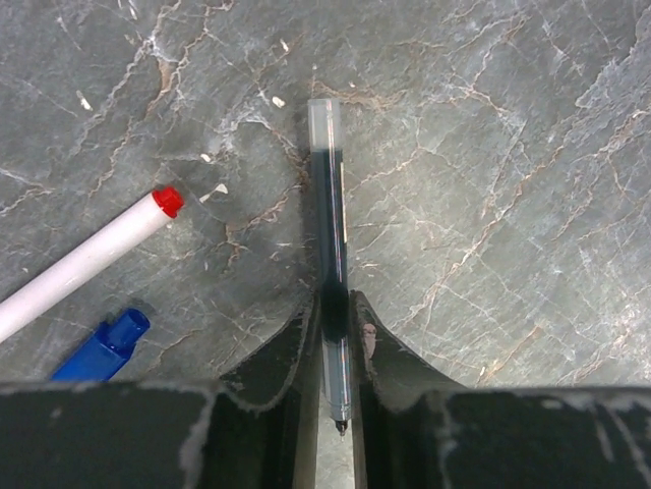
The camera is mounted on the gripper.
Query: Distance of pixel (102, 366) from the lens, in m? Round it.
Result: 0.13 m.
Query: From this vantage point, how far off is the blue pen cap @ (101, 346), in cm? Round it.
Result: 13 cm.
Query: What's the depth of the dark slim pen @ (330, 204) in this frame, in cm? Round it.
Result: 13 cm.
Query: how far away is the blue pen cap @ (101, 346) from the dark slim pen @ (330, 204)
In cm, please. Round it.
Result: 8 cm.
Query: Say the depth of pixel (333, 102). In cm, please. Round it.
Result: 13 cm.
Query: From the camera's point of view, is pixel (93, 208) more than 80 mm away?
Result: Yes.
